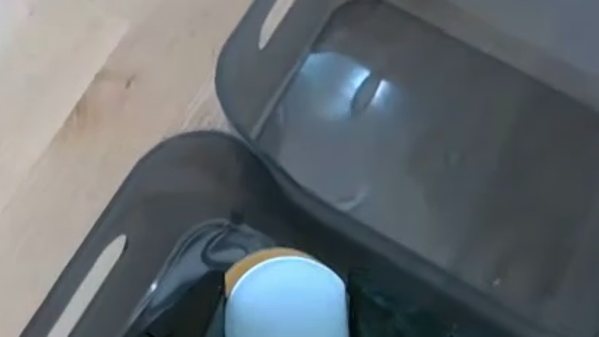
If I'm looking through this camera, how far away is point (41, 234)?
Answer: 7.4 inches.
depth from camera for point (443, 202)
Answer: 8.8 inches.
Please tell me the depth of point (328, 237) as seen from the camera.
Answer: 6.4 inches.
